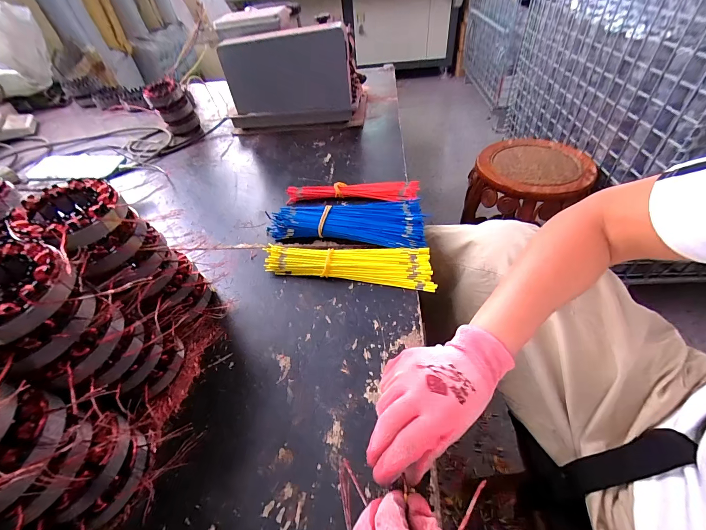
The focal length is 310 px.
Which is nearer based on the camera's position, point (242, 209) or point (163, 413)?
point (163, 413)

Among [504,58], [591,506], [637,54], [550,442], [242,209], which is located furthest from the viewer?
[504,58]

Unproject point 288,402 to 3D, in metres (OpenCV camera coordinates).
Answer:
(-0.070, 0.149, 0.341)

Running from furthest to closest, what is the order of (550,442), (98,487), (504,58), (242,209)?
1. (504,58)
2. (242,209)
3. (550,442)
4. (98,487)

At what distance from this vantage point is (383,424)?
24.7 centimetres

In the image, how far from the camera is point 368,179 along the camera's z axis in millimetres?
628

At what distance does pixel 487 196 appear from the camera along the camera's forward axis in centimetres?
91.0

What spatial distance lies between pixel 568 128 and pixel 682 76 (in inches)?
14.98

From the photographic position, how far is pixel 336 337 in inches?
15.18

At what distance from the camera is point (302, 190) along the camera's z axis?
589 millimetres

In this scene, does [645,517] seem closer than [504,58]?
Yes

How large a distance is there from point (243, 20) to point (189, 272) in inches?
26.73

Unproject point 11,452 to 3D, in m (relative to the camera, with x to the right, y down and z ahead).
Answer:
(-0.231, 0.127, 0.212)

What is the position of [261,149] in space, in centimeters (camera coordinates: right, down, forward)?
(-22.8, -28.8, 78.4)

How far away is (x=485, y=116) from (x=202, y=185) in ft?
6.108

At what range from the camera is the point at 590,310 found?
379mm

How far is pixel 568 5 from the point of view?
40.79 inches

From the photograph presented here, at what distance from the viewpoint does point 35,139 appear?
915 mm

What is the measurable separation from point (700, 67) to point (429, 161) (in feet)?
3.648

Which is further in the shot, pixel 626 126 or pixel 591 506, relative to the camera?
pixel 626 126

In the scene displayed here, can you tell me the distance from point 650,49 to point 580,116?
236 millimetres

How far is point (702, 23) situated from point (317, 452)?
3.380ft

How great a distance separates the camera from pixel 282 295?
441mm
